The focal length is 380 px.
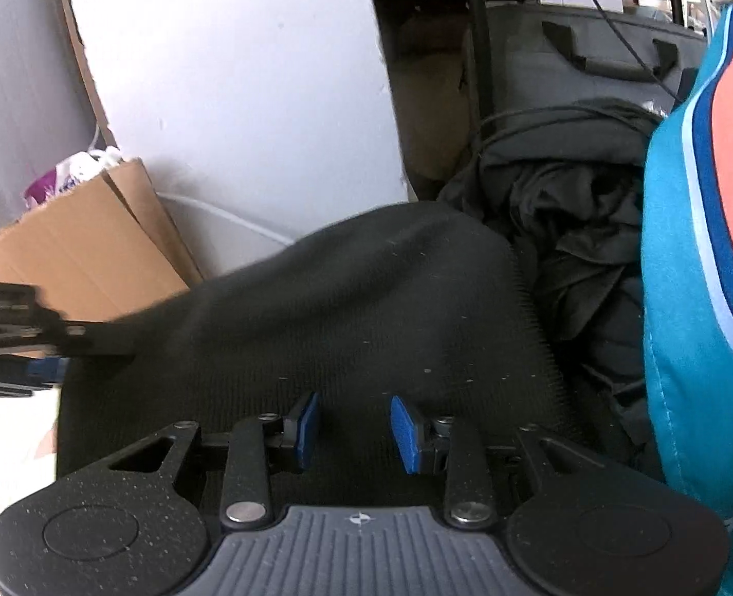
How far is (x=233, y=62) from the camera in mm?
242

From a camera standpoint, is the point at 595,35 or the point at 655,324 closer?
the point at 655,324

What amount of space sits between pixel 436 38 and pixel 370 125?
0.40 m

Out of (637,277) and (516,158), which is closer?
(637,277)

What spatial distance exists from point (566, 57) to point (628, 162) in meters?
0.29

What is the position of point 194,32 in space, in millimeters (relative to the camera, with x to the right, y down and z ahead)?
(-133, -209, 221)

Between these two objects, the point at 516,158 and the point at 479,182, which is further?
the point at 479,182

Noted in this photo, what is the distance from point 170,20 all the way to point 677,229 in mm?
347

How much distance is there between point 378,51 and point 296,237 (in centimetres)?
17.8

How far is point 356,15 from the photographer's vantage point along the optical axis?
0.23 metres

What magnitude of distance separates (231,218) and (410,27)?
523 millimetres

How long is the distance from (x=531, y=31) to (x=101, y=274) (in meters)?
0.58

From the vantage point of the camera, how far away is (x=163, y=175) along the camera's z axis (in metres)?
0.29

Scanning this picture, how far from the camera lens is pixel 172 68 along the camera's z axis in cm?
23.7

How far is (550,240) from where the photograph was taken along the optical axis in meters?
0.23

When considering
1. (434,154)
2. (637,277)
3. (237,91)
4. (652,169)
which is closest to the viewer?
(652,169)

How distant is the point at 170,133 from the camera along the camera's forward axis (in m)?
0.27

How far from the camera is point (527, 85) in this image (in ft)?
1.29

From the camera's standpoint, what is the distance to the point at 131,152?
277 millimetres

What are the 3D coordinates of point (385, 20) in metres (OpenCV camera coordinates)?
(0.037, -0.508, 0.562)

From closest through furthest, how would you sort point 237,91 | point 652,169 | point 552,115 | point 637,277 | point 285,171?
point 652,169 → point 637,277 → point 552,115 → point 237,91 → point 285,171

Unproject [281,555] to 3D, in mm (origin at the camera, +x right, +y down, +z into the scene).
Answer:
(-12, 38, 46)

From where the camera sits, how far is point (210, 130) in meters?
0.28
